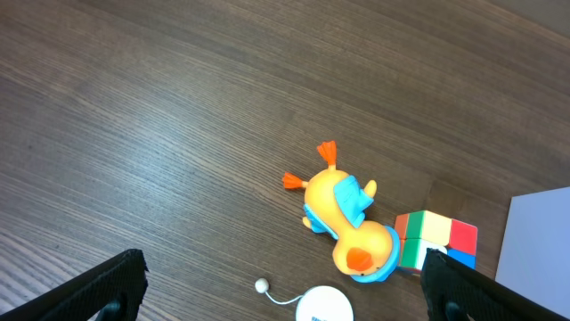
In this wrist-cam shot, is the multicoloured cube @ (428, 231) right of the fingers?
Yes.
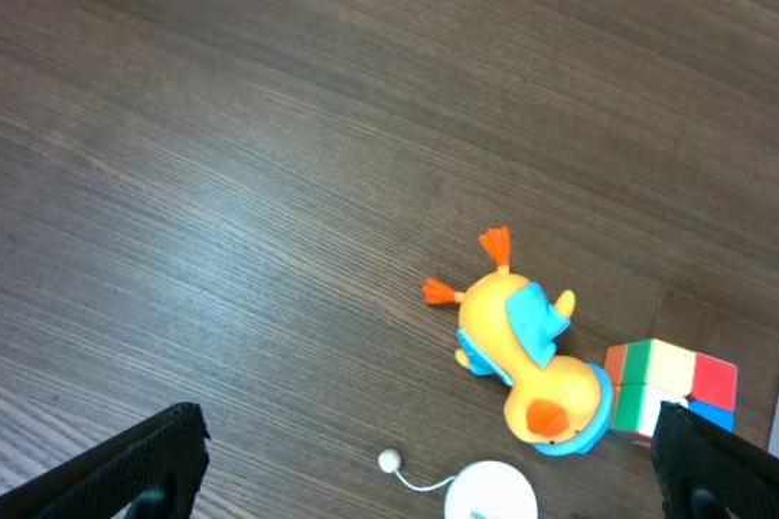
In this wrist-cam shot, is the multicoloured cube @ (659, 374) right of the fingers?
Yes.
